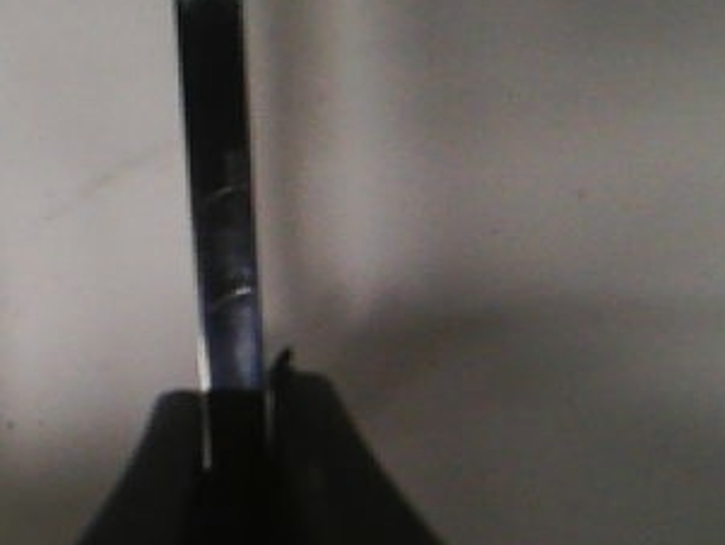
distance the point at (x=690, y=129) and the point at (x=360, y=196)
Answer in mm.
Answer:
approx. 38 mm
Camera-to-point at (x=30, y=124) range? Answer in mm.
Answer:
approx. 138 mm
What's the camera depth reading for the point at (x=184, y=526)? Answer in mm.
Answer:
approx. 88 mm
Let me know the depth of the point at (x=162, y=249). Answer in mm.
Answer:
approx. 138 mm
Guess how far the point at (x=360, y=196) is from the lens. Answer in mm.
Answer:
approx. 138 mm
Where along the depth axis is the point at (x=256, y=157), counting from the camera? Answer in mm.
Answer:
approx. 138 mm
is the point at (x=690, y=129) nearer to camera compared to the point at (x=280, y=430)
(yes/no)
Answer:
no
